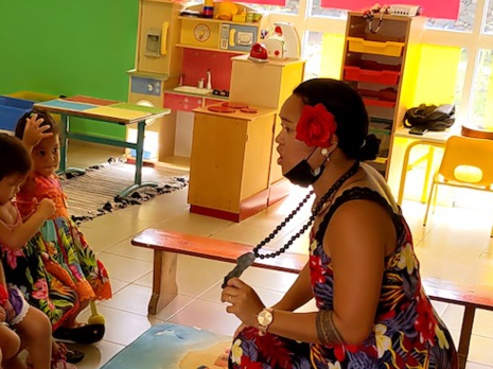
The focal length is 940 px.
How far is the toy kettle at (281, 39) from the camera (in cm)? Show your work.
Edge pixels: (261, 42), (300, 42)
Actual size ≈ 25.2 cm
Apparent size = 300 − 261 = 39 px
Depth = focal length × actual size ÷ apparent size = 940 × 25.2 ÷ 39 = 607.4 cm
